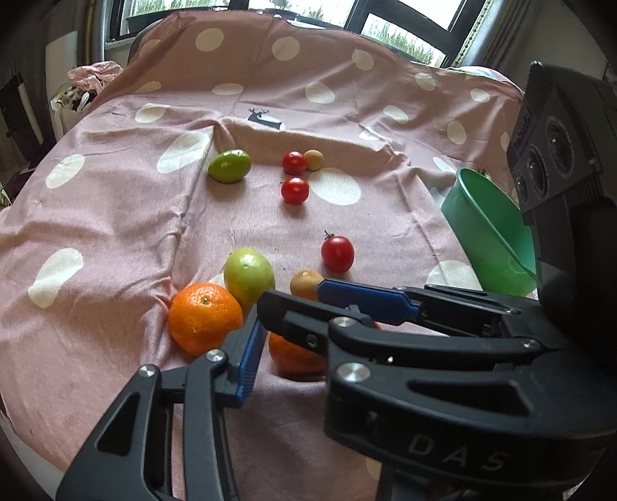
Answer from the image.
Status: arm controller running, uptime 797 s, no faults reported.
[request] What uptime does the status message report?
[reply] The reported uptime is 797 s.
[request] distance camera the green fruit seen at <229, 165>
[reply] 22 cm
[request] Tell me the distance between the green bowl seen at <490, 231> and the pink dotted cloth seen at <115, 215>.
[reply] 36 cm
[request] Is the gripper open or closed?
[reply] Open
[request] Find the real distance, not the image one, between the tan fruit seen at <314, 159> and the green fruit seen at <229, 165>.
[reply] 11 cm
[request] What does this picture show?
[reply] A black gripper reaches over a pink cloth with white spots, where several small round fruits lie near a green container, with a window behind.
